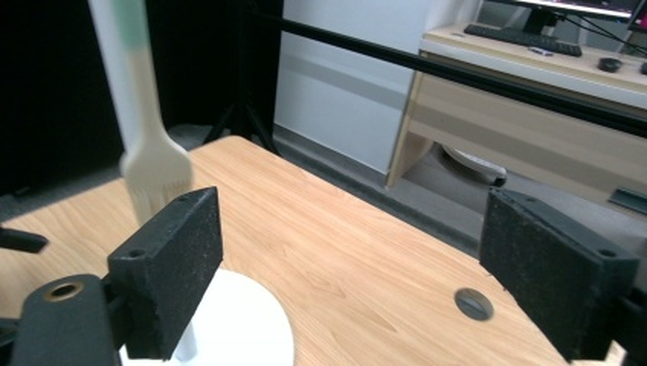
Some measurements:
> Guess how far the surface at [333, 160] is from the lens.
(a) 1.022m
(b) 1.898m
b
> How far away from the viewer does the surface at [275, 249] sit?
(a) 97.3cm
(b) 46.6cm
b
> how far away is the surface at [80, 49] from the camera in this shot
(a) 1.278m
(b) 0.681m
a
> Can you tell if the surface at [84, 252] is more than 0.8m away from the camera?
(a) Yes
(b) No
b
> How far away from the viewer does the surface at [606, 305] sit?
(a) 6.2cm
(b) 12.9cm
a
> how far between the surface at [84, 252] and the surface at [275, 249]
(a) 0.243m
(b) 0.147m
a
